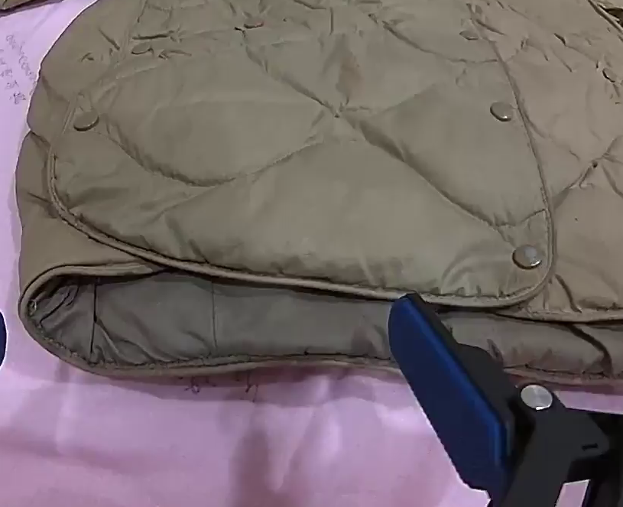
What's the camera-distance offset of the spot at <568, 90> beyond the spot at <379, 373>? 7.0 centimeters.
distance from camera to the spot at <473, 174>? 19.6 centimeters.
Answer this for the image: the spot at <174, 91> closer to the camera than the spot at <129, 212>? No.
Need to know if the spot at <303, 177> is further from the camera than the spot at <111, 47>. No.
